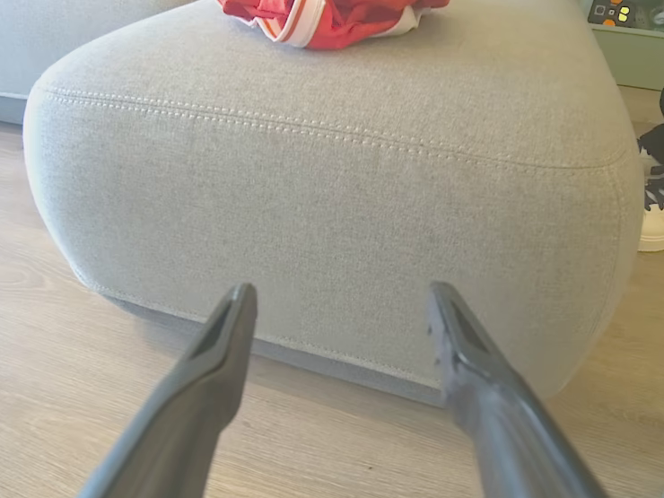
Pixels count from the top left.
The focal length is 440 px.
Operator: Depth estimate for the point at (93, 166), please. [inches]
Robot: 15.3 inches
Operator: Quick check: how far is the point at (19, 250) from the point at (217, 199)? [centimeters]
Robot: 55.9 centimeters
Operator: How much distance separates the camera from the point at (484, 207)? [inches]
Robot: 11.6 inches
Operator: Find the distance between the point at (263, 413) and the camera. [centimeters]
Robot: 51.0 centimeters
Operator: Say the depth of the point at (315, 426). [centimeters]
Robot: 49.8 centimeters
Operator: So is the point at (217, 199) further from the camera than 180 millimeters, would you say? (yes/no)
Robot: Yes
